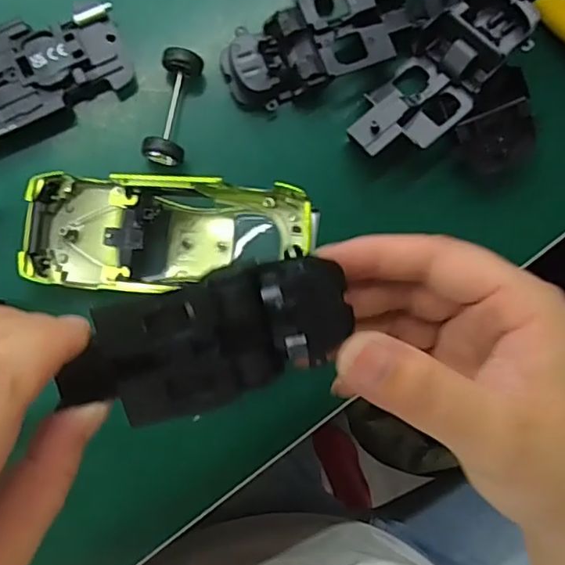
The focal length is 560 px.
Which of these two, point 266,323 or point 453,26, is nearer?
point 266,323

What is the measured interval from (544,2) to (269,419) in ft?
0.84

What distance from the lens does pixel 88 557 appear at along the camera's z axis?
0.899ft

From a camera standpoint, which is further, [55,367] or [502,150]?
[502,150]

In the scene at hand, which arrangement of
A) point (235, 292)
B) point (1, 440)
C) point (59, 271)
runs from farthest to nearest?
point (59, 271) > point (235, 292) > point (1, 440)

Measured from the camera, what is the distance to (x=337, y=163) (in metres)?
0.29

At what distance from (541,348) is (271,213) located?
132 mm

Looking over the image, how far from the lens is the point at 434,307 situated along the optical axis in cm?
21.3

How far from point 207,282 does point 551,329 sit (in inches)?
4.37

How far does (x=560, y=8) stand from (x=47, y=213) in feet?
0.92

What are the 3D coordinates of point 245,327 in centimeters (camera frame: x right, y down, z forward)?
(-1.2, 1.5, 18.7)

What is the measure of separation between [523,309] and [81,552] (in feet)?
0.76

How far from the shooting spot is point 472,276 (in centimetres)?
19.0

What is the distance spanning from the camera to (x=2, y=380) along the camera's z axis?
0.487ft

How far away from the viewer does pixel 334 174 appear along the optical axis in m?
0.29

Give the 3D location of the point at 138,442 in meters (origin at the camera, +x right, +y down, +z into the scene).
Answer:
(-0.069, 0.077, 0.274)

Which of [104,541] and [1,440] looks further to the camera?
[104,541]

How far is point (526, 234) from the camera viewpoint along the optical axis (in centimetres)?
29.9

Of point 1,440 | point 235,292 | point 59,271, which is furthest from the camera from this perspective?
point 59,271

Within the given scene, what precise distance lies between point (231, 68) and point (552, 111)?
175mm

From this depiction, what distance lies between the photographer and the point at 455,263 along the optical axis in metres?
0.19

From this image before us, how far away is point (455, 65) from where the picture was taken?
0.28m

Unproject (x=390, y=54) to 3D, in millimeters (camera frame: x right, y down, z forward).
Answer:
(54, -114, 280)
